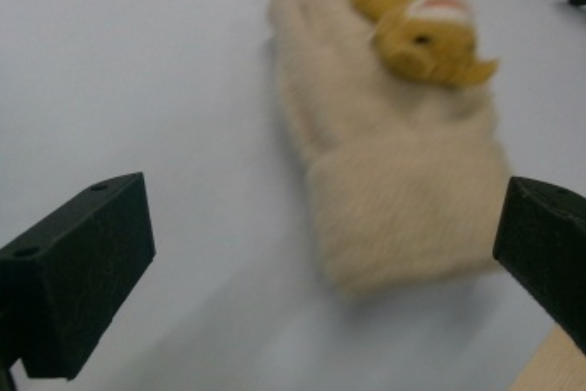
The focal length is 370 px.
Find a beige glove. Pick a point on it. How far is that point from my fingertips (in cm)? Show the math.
Where the fingertips would meet: at (334, 220), depth ~ 11.2 cm
Beige glove: at (401, 152), depth ~ 14.4 cm
Forward = object depth - fingertip depth = 14.4 - 11.2 = 3.2 cm
Right of the fingertips ~ 3.0 cm
Down from the fingertips ~ -2.5 cm
Straight-line distance = sqrt(forward**2 + right**2 + down**2) = sqrt(3.2**2 + 3.0**2 + (-2.5)**2) = 5.0 cm
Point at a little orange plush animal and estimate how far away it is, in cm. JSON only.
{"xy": [423, 38], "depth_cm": 15.4}
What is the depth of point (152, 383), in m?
0.128
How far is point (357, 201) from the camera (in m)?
0.135
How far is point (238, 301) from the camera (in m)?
0.144
